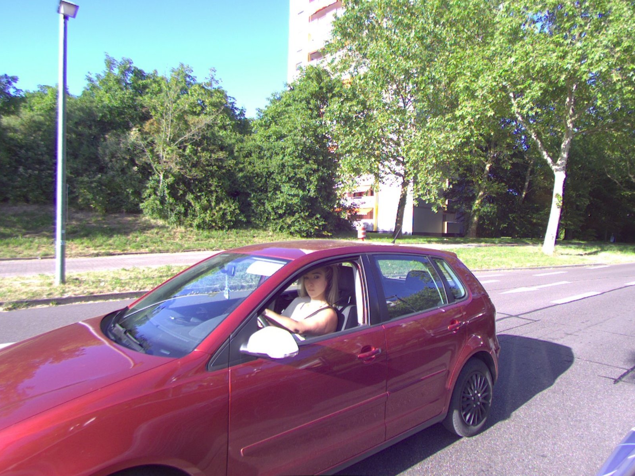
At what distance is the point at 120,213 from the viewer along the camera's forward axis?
1930cm

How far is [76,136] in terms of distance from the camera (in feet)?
68.5

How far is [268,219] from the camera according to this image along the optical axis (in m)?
22.1

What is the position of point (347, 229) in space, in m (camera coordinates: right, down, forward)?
(2.04, -0.57, 26.74)

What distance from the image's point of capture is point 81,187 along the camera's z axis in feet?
60.8

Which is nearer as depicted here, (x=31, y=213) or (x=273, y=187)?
(x=31, y=213)

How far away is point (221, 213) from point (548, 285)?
1514cm

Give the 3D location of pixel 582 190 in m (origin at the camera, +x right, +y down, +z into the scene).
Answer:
(28.28, -4.88, 41.29)

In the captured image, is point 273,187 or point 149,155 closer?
point 149,155

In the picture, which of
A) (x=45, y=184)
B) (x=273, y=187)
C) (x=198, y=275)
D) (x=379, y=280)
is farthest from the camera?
(x=273, y=187)

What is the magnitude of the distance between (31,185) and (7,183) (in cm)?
90

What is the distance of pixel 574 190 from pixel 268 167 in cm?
3539

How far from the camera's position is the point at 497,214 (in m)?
38.0

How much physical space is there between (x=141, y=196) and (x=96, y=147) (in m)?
4.18

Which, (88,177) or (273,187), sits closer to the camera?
(88,177)

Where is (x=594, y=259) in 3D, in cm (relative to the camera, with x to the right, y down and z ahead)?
(1481, 110, 2066)

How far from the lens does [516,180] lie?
4007cm

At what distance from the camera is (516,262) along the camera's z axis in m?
17.8

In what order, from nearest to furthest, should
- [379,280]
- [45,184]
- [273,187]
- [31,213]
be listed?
[379,280] < [31,213] < [45,184] < [273,187]

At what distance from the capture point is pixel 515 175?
127ft

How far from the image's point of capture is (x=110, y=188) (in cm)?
1949

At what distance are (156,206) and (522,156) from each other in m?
31.5

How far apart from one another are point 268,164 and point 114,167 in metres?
7.82
